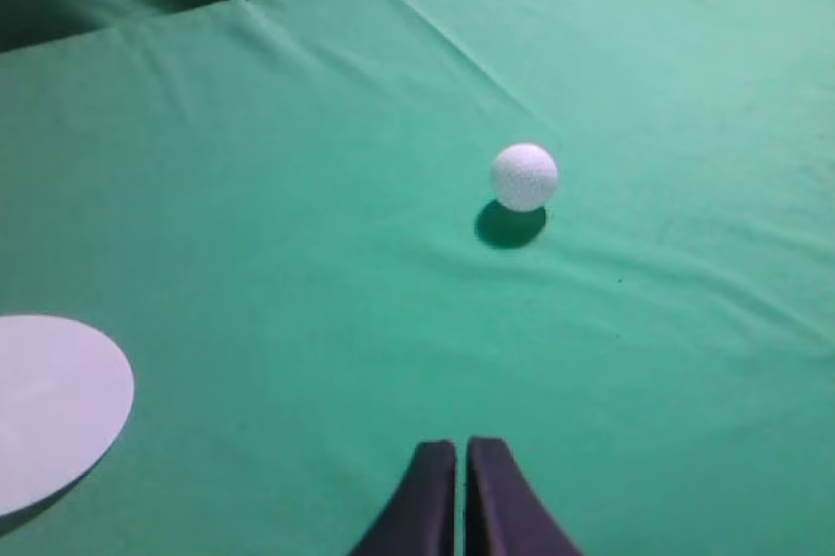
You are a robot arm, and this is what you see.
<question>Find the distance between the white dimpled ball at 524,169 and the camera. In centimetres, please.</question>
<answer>About 40.5 centimetres from the camera.</answer>
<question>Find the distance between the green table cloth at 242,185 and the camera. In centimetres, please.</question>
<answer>About 46.2 centimetres from the camera.</answer>
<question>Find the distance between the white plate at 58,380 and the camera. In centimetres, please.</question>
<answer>About 34.6 centimetres from the camera.</answer>
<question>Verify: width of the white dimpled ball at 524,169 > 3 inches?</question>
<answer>nope</answer>
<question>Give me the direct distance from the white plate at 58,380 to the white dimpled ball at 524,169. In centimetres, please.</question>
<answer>My estimate is 26.2 centimetres.</answer>
